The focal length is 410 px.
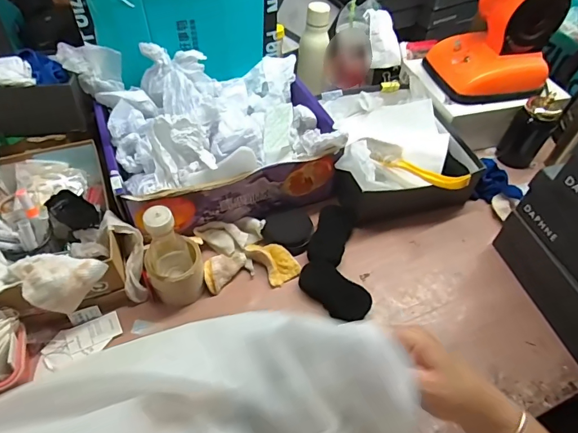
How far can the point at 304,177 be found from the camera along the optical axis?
0.74m

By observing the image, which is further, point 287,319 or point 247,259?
point 247,259

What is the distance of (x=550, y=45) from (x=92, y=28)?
1.02 metres

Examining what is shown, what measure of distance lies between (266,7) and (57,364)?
708mm

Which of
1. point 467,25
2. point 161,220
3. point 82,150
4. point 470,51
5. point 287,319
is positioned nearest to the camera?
point 287,319

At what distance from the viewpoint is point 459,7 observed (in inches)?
43.98

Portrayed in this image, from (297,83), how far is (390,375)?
662 mm

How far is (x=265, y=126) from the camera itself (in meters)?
0.75

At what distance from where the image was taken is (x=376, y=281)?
2.331 ft

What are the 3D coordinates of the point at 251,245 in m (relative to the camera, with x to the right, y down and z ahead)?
(-0.067, 0.053, 0.712)

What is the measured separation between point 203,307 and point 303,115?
396mm

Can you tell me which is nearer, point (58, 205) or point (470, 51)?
point (58, 205)

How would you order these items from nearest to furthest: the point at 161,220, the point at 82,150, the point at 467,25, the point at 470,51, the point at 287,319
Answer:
the point at 287,319
the point at 161,220
the point at 82,150
the point at 470,51
the point at 467,25

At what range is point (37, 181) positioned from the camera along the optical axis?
0.72m

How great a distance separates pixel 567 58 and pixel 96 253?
3.582 feet

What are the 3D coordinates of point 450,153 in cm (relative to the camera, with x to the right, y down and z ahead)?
(32.3, -12.3, 83.7)

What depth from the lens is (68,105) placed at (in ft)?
2.36

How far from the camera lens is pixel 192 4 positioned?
720 millimetres

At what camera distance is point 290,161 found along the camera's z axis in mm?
699

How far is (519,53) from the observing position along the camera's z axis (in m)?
0.84

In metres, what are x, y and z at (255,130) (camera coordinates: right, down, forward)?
(-0.056, -0.139, 0.673)

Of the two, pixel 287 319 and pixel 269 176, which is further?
pixel 269 176

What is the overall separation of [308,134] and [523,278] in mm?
450
